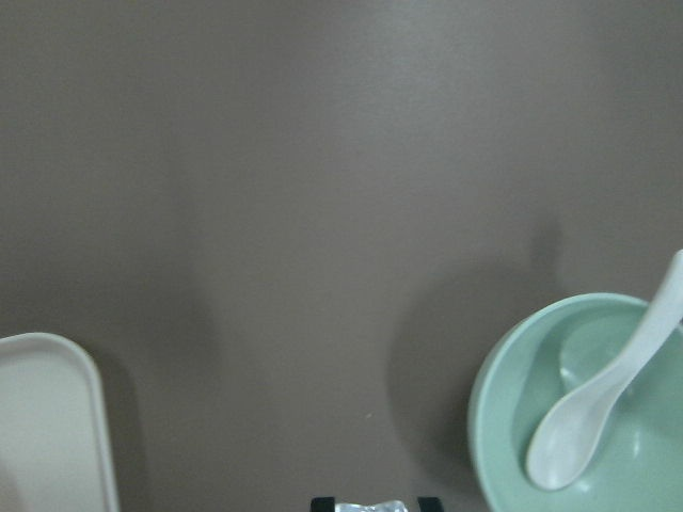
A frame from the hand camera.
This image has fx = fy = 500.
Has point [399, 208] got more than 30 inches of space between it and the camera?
No
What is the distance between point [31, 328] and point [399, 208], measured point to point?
Roughly 8.7 inches in a straight line.
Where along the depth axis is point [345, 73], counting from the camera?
I'd estimate 12.5 inches.
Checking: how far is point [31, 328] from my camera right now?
It's about 10.8 inches away.
